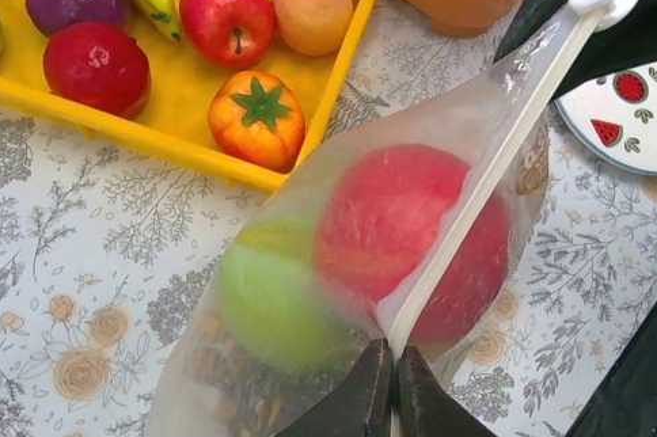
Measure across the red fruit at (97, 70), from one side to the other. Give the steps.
True size ≈ 6.6 cm
Edge pixels: (86, 105), (112, 26)
Size in the image = √((112 − 86)² + (105 − 26)²) = 83 px
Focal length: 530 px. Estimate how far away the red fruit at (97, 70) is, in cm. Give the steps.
Depth = focal length × true size ÷ size in the image = 530 × 6.6 ÷ 83 = 42.1 cm
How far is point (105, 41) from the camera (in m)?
0.40
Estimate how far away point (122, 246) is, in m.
0.44
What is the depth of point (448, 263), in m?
0.14
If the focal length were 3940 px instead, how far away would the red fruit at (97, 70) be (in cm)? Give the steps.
Depth = focal length × true size ÷ size in the image = 3940 × 6.6 ÷ 83 = 313.3 cm
